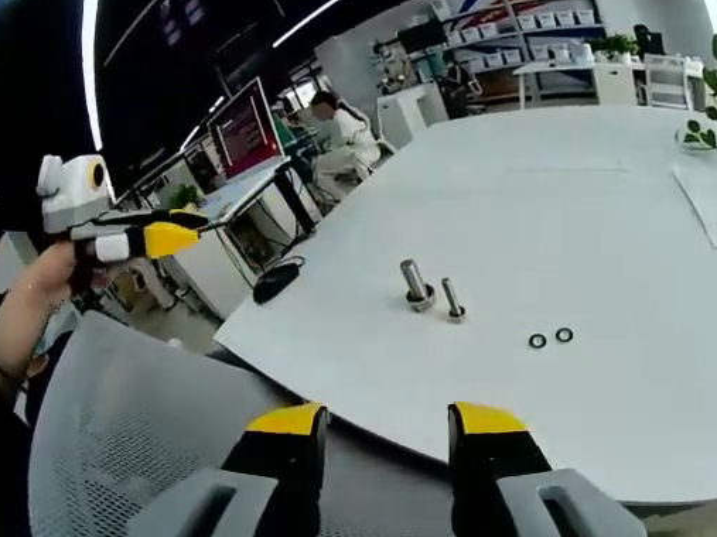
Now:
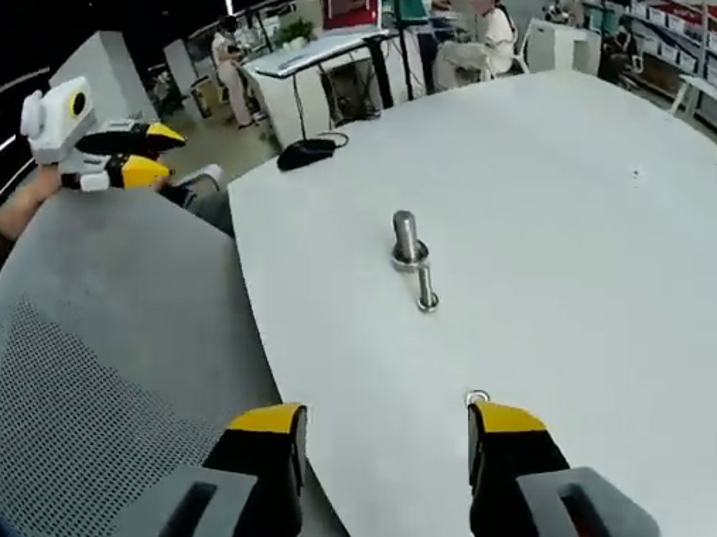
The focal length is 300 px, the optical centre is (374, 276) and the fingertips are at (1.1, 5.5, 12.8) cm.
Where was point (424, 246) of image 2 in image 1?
[428, 286]
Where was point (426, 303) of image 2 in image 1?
[457, 313]
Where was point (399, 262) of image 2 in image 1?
[416, 303]
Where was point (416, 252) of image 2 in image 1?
[425, 291]
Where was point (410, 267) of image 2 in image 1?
[427, 303]
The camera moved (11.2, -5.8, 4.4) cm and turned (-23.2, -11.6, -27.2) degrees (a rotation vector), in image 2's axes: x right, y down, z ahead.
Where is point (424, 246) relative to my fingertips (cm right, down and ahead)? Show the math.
In image 1: (428, 286)
Lens distortion: small
Corrected for the turn = (428, 286) rotated by (23.2, 11.6, 27.2) degrees = (516, 204)
Disparity in x = 516 - 424 = 92 px
Pixels from centre = 516 - 374 = 142 px
Depth = (focal length * move right - pixels from centre * move ahead) / disparity = (300 * 11.2 - 142 * 4.4) / 92 = (3360 - 624.8) / 92 = 2735.2 / 92 = 29.7 cm
Right of the camera = (x - centre x) * depth / focal length = (424 - 374) * 29.7 / 300 = 5.0 cm
Down from the camera = (y - centre y) * depth / focal length = (246 - 276) * 29.7 / 300 = -3.0 cm
Offset = (right, down, depth) - fingertips = (5.0, -3.0, 29.7) - (1.1, 5.5, 12.8) = (3.9, -8.5, 16.9) cm
Between the fingers? no
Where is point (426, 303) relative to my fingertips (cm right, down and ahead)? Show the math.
In image 1: (457, 313)
Lens distortion: small
Corrected for the turn = (457, 313) rotated by (23.2, 11.6, 27.2) degrees = (527, 245)
Disparity in x = 527 - 426 = 101 px
Pixels from centre = 527 - 374 = 153 px
Depth = (focal length * move right - pixels from centre * move ahead) / disparity = (300 * 11.2 - 153 * 4.4) / 101 = (3360 - 673.2) / 101 = 2686.8 / 101 = 26.6 cm
Right of the camera = (x - centre x) * depth / focal length = (426 - 374) * 26.6 / 300 = 4.6 cm
Down from the camera = (y - centre y) * depth / focal length = (303 - 276) * 26.6 / 300 = 2.4 cm
Offset = (right, down, depth) - fingertips = (4.6, 2.4, 26.6) - (1.1, 5.5, 12.8) = (3.5, -3.1, 13.8) cm
Between the fingers? no
